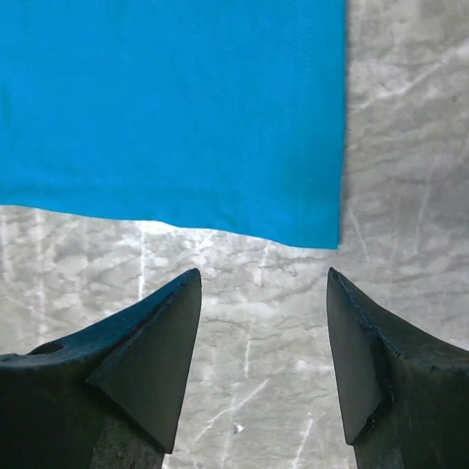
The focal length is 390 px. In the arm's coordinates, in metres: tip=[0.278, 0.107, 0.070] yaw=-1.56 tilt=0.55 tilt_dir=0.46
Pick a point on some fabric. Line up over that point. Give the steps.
Fabric: pixel (187, 111)
Going straight down, the gripper lands at: (296, 226)
Gap right in the picture ≈ -0.056 m
Gap up in the picture ≈ 0.057 m
Picture right, in the arm's axes = (cos(yaw), sin(yaw)) = (cos(-1.56), sin(-1.56)) = (0.011, -1.000)
Picture up, in the arm's axes = (-sin(yaw), cos(yaw)) = (1.000, 0.011)
Move = gap right · picture right + gap up · picture up = -0.056 · (0.011, -1.000) + 0.057 · (1.000, 0.011) = (0.056, 0.057) m
Target = tip + move = (0.278, 0.107) + (0.056, 0.057) = (0.334, 0.164) m
Distance to move = √(0.056² + 0.057²) = 0.080 m
Lined up to begin with (within 0.02 m)? 0.080 ≥ 0.02, so no
